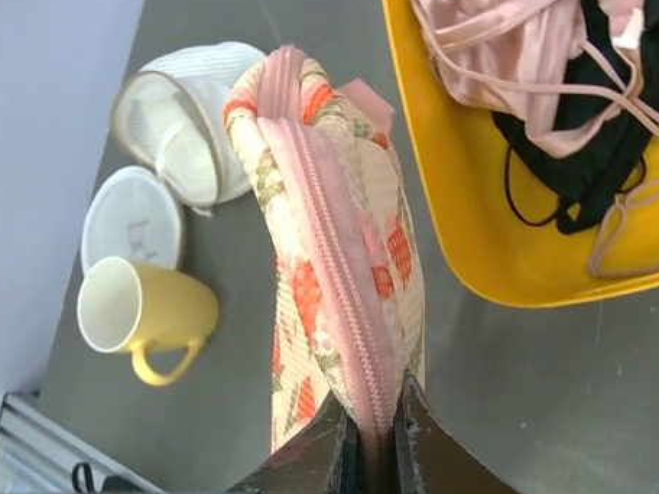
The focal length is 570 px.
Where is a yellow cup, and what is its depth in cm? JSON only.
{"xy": [138, 308], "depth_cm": 45.8}
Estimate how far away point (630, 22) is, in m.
0.354
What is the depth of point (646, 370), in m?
0.385
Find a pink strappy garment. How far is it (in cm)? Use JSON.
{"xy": [500, 16], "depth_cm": 35.4}
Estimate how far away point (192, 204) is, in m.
0.552
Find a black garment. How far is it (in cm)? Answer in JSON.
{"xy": [587, 178], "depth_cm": 38.5}
